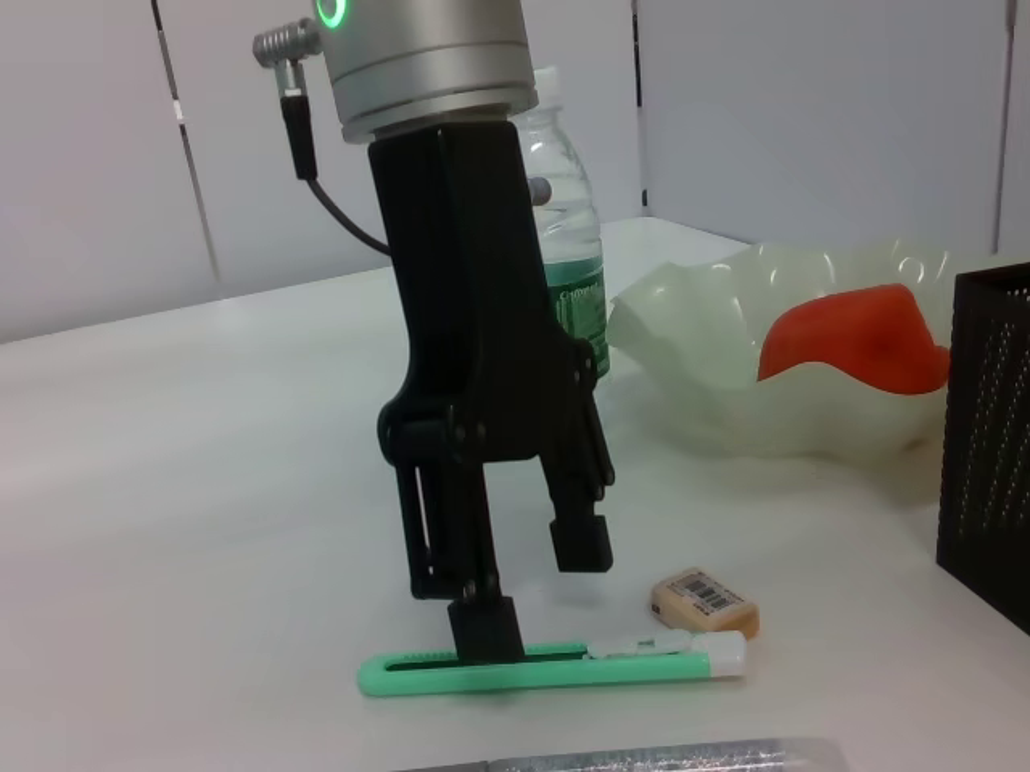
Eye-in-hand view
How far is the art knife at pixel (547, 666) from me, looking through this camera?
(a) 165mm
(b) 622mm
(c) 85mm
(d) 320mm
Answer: (d)
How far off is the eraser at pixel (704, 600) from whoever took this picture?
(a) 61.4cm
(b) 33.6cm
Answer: (b)
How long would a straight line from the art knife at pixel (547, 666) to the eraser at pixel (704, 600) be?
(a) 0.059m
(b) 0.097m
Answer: (a)
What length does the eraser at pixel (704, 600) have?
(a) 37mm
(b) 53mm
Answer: (a)
